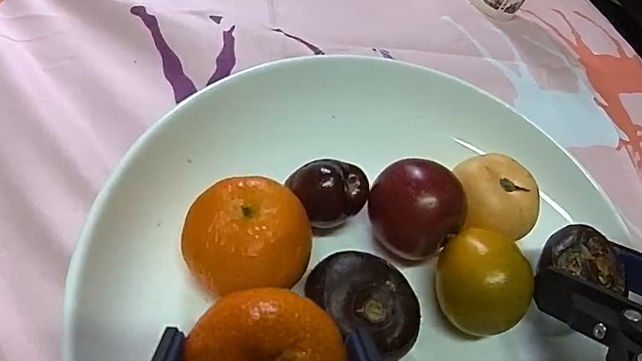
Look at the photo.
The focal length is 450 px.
Were the dark chestnut and the tan fruit at (496, 196) swapped, would the camera then see the tan fruit at (496, 196) to the left or right of the dark chestnut? left
Which has fewer pixel columns between it and the image's left edge: the dark chestnut or the yellow-green citrus? the dark chestnut
If a scanner read this picture from top to bottom, which of the dark chestnut or the tan fruit at (496, 196) would get scanned first? the tan fruit
To move the yellow-green citrus away from the middle of the image, do I slide it left or right? right
